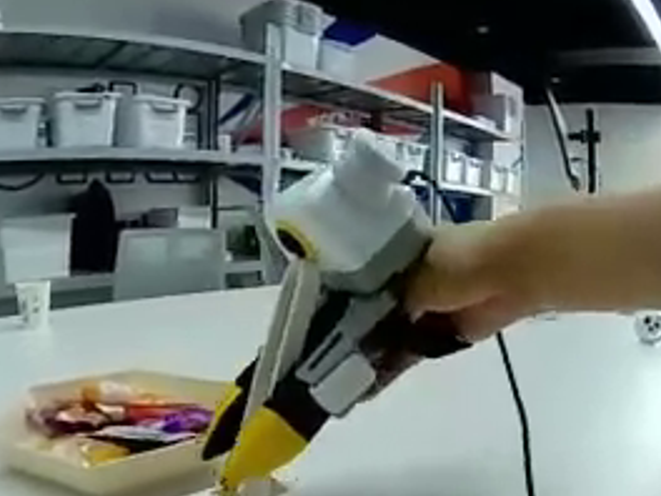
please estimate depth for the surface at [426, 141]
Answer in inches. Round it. 164 in
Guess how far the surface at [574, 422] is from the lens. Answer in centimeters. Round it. 47 cm
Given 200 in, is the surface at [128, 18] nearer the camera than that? Yes
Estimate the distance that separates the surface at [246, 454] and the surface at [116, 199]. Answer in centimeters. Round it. 284 cm
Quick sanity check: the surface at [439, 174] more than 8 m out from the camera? No
